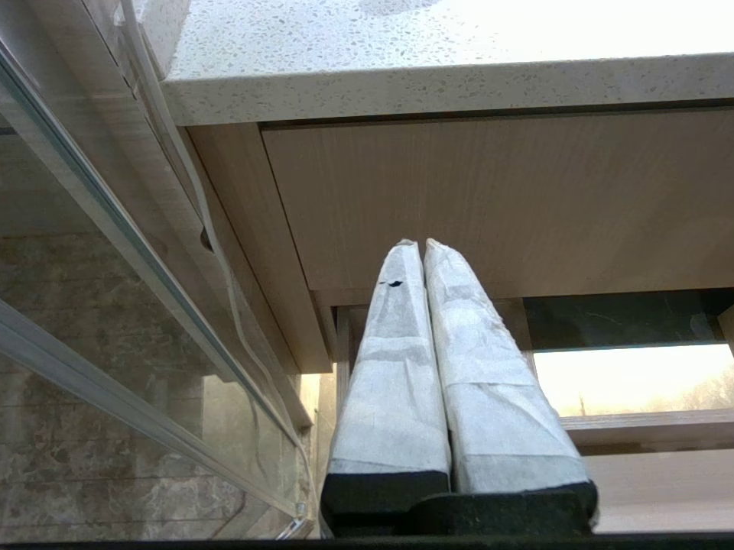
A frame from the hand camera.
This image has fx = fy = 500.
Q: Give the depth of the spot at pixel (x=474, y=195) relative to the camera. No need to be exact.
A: 47 cm
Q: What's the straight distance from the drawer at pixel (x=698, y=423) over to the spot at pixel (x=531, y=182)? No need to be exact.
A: 44 cm
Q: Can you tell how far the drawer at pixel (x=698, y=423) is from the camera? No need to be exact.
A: 64 cm
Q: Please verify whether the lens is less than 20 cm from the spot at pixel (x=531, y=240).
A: No
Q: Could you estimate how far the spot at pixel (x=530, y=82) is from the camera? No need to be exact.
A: 34 cm
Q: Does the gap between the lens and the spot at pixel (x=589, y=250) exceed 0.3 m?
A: Yes
